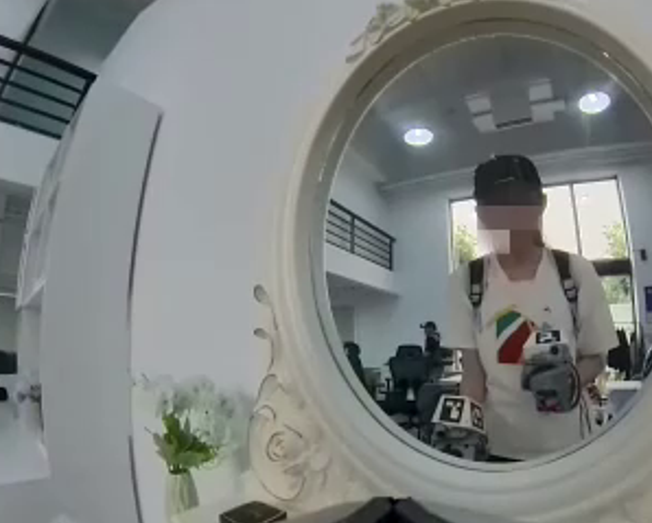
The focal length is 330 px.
depth of the spot at pixel <467, 353> (centimeters): 31.8
the spot at pixel <504, 169> depth value (centimeters): 34.8
sensor-to-spot at pixel <141, 502> distance (centimeters): 78.5
more distant of the spot at pixel <432, 349> / the spot at pixel <596, 342>: spot at pixel <432, 349>
